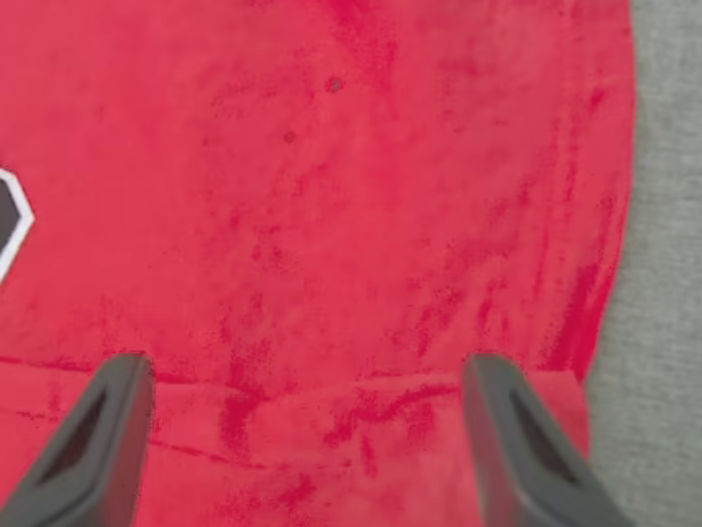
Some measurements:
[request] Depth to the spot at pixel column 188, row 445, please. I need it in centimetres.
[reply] 16.0 centimetres
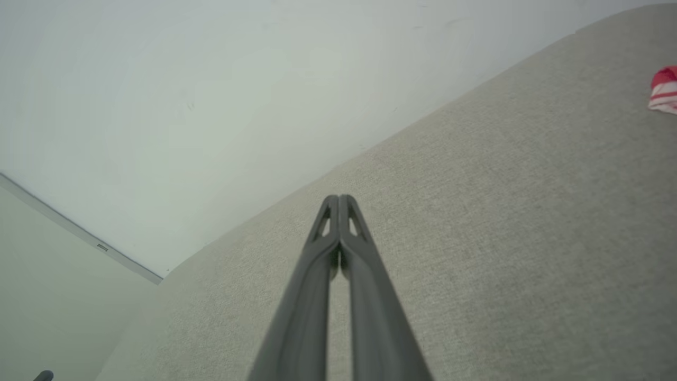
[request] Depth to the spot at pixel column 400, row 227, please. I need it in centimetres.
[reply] 25.0 centimetres
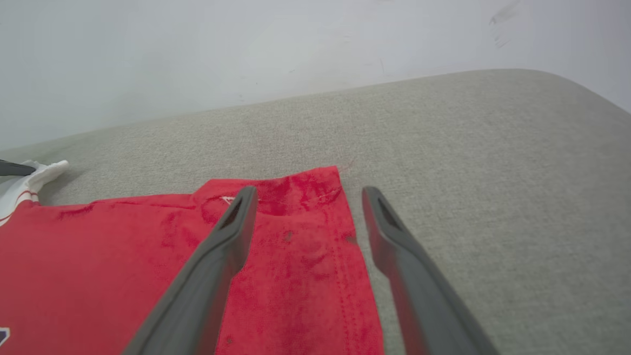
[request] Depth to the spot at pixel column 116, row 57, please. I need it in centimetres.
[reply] 44.9 centimetres
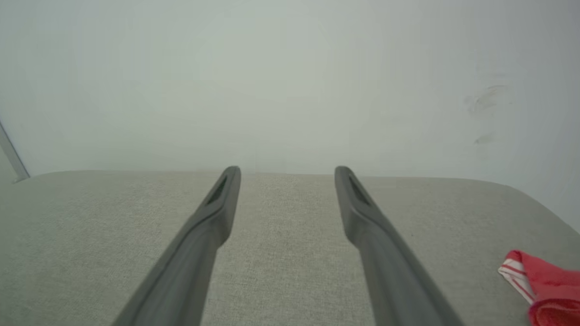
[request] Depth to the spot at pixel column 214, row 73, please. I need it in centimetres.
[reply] 57.3 centimetres
